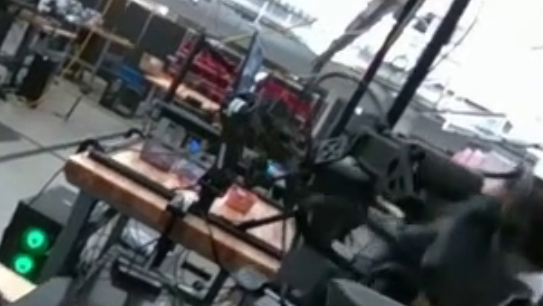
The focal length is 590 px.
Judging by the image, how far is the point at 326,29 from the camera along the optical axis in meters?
5.335

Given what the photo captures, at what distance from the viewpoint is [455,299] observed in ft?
1.406

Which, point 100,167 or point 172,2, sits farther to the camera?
point 172,2

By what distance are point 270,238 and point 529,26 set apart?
12.652 feet

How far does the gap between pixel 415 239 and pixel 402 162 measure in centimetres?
8.2

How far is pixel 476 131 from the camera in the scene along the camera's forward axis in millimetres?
5130

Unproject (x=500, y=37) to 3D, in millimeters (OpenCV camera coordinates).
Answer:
(1725, -878, 5071)

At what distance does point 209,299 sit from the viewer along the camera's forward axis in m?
2.849

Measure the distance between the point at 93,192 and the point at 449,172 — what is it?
133.3 centimetres

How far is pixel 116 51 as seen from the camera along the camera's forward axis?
543.2 centimetres

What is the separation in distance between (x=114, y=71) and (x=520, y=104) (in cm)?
341.4

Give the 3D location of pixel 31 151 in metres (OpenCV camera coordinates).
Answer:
(-1.986, -0.027, 4.634)

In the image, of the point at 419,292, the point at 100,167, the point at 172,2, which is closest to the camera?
the point at 419,292

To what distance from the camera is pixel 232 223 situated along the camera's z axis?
1842 mm

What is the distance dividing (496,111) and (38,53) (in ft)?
13.416

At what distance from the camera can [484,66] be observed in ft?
16.691

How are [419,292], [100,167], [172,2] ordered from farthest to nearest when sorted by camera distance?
1. [172,2]
2. [100,167]
3. [419,292]

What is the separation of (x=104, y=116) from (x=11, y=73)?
102.8cm

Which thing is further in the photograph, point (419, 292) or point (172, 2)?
point (172, 2)

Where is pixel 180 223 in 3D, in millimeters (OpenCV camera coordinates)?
(-264, 203, 1667)

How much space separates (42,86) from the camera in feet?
18.403

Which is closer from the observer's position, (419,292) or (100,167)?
(419,292)

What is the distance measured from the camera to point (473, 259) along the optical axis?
0.430 m
